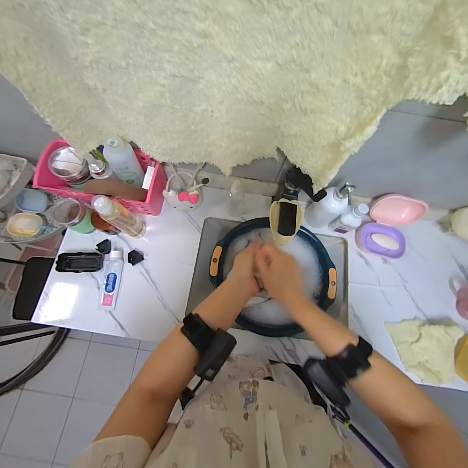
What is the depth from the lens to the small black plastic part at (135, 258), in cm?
58.7
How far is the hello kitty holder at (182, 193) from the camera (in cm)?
60.6
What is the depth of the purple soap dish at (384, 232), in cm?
62.1
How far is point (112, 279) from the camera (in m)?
0.554
